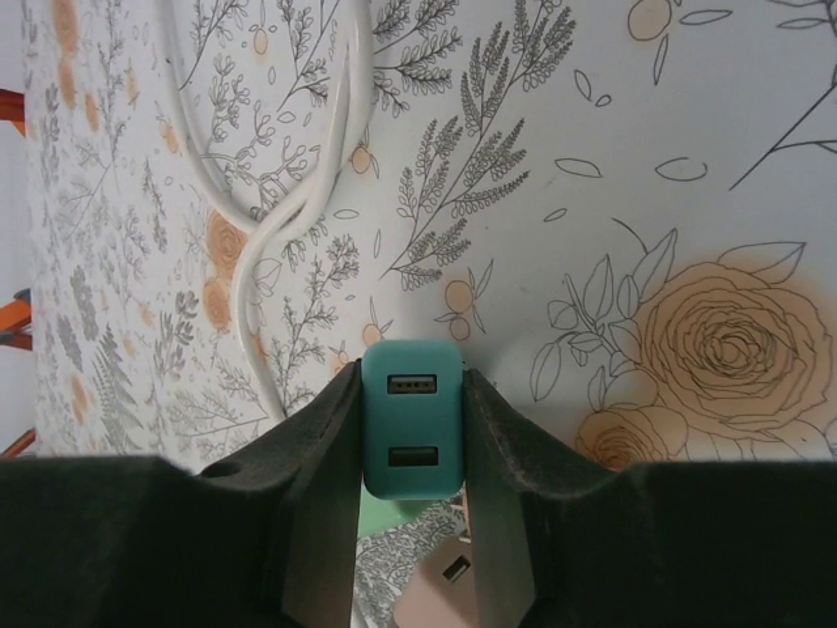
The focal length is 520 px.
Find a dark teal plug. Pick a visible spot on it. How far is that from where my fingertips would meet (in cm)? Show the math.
Where the fingertips would meet: at (415, 378), depth ≈ 14.9 cm
Dark teal plug: at (413, 450), depth ≈ 12.8 cm
Forward = object depth - fingertip depth = 12.8 - 14.9 = -2.1 cm
Right of the fingertips ≈ 0.0 cm
Down from the fingertips ≈ 1.5 cm
Straight-line distance = √(forward² + right² + down²) = √((-2.1)² + 0.0² + 1.5²) = 2.6 cm
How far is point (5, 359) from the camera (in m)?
0.639
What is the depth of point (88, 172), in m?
0.354
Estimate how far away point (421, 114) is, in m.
0.159
